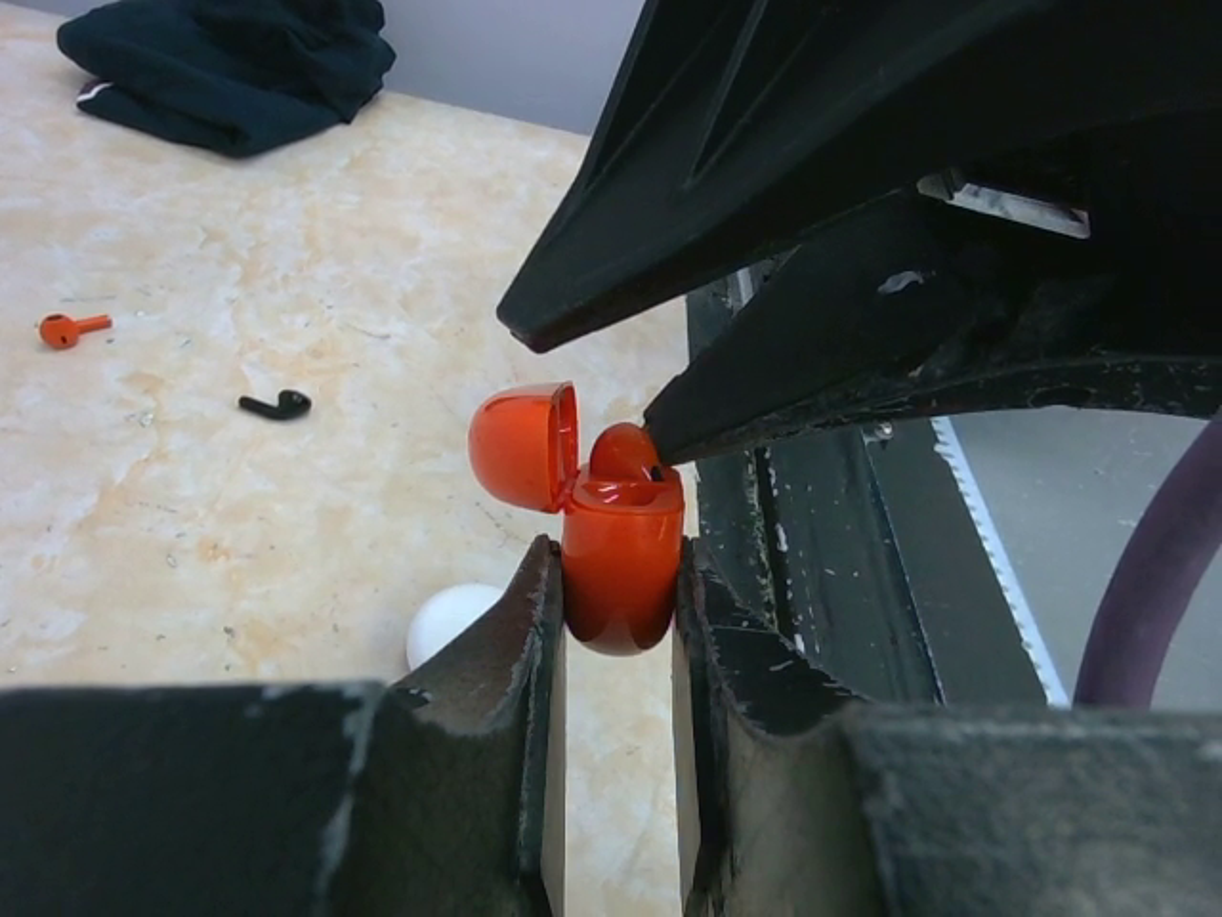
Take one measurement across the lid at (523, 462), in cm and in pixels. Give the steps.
True size ~ 1.9 cm
Endpoints: (523, 388), (523, 507)
Size in pixels = 507 - 388 = 119 px
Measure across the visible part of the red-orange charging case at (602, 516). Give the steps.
True size ~ 4.6 cm
Endpoints: (523, 387), (668, 624)
Size in pixels = sqrt((668 - 523)**2 + (624 - 387)**2) = 278 px
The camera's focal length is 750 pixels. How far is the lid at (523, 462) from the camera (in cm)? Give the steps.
Depth = focal length * true size / size in pixels = 750 * 1.9 / 119 = 12.0 cm
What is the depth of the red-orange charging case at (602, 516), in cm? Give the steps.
Depth = focal length * true size / size in pixels = 750 * 4.6 / 278 = 12.4 cm
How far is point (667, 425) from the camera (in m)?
0.156
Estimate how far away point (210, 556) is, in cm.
29.8
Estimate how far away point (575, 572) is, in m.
0.120
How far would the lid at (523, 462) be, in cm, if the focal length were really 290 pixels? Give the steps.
Depth = focal length * true size / size in pixels = 290 * 1.9 / 119 = 4.6 cm
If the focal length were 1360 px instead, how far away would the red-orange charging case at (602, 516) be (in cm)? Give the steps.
Depth = focal length * true size / size in pixels = 1360 * 4.6 / 278 = 22.5 cm
